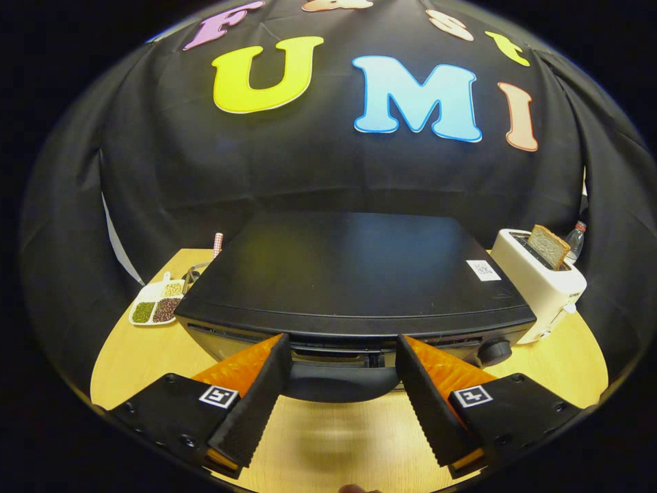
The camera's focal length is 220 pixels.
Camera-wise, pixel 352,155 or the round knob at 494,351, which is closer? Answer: The round knob at 494,351.
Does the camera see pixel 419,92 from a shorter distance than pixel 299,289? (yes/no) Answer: No.
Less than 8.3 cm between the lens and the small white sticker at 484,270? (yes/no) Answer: No.
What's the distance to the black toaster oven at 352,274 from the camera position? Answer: 19.4 cm.
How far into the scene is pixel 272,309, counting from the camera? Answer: 15.7 cm.
